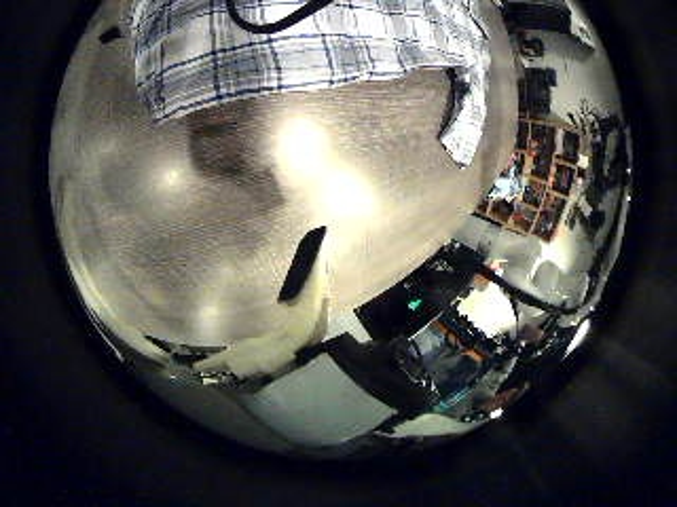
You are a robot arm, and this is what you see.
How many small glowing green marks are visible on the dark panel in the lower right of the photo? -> There is one glowing green mark on the dark panel.
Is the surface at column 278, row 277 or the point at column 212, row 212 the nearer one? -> the point at column 212, row 212
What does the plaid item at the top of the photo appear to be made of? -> Woven fabric
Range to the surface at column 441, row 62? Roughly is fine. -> approx. 11 cm
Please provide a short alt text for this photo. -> A fisheye view of a cluttered indoor room, with plaid fabric at the top and a shelving unit on the right.
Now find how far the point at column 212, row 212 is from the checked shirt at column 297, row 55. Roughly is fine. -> approx. 11 cm
